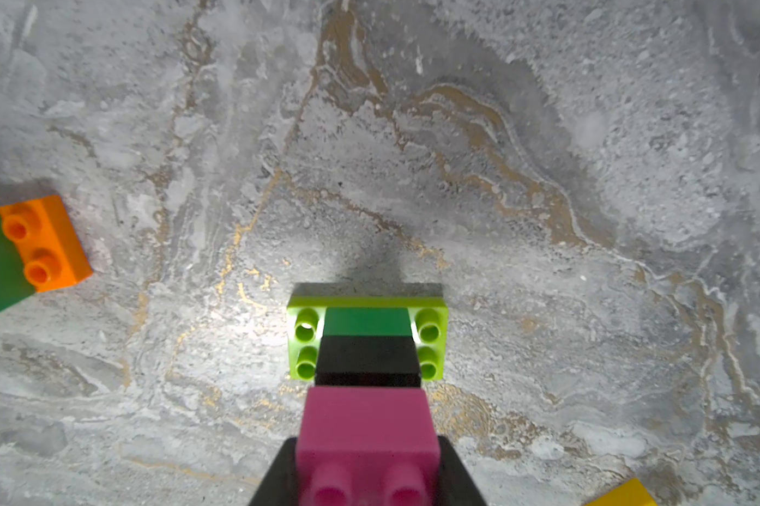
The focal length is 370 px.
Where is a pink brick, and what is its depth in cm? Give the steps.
Pixel: (369, 446)
Endpoints: (299, 477), (436, 477)
Span in pixels = 436 - 299 = 137 px
Real span ≈ 3.0 cm
Distance = focal length · real span / span in pixels = 370 · 3.0 / 137 = 8.1 cm
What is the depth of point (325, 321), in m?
0.132
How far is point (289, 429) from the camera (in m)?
0.172
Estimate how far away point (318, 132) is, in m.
0.133
